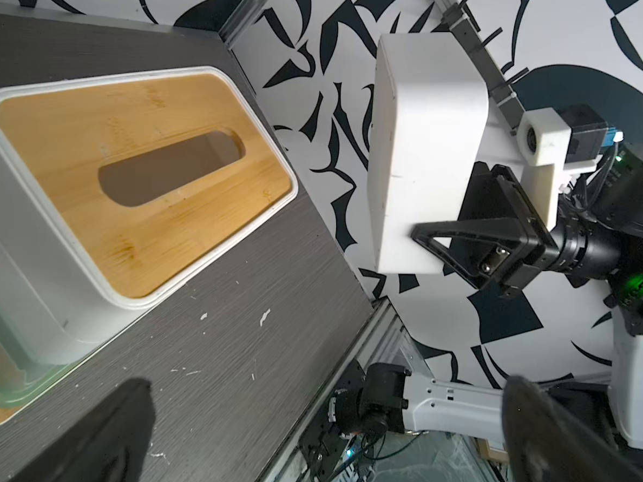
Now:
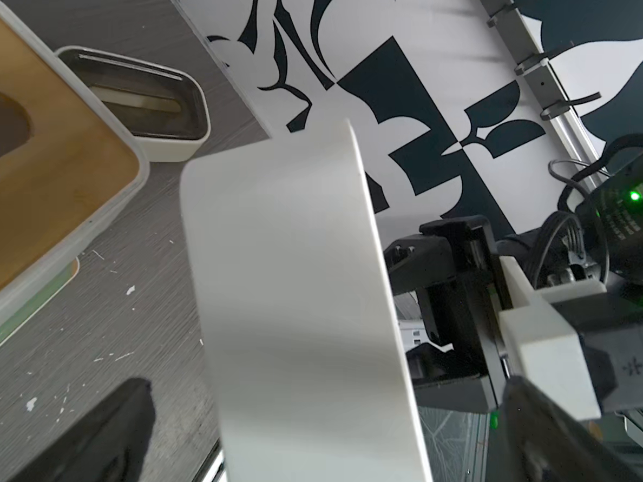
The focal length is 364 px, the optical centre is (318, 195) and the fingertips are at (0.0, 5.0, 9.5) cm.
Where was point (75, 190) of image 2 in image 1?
[263, 190]
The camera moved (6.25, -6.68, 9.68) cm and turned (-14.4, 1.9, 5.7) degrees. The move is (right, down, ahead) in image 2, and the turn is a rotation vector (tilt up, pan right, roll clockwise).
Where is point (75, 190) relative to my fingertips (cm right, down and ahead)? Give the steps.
Same point in image 1: (263, 190)
Lens distortion: small
Corrected for the turn = (263, 190) rotated by (14.4, -1.9, -5.7) degrees = (244, 102)
Parallax in x = 244 - 75 = 169 px
Pixels from centre = 244 - 318 = -74 px
Depth = (focal length * move right - pixels from centre * move ahead) / parallax = (364 * 6.25 - (-74) * 9.68) / 169 = (2275 - (-716.32)) / 169 = 2991.32 / 169 = 17.7 cm
Right of the camera = (x - centre x) * depth / focal length = (75 - 318) * 17.7 / 364 = -11.8 cm
Down from the camera = (y - centre y) * depth / focal length = (190 - 195) * 17.7 / 364 = -0.2 cm
From the fingertips = (right, down, depth) - fingertips = (-11.8, -0.2, 17.7) - (0.0, 5.0, 9.5) = (-11.8, -5.2, 8.2) cm
If I closed now, would that point be between the fingertips? no
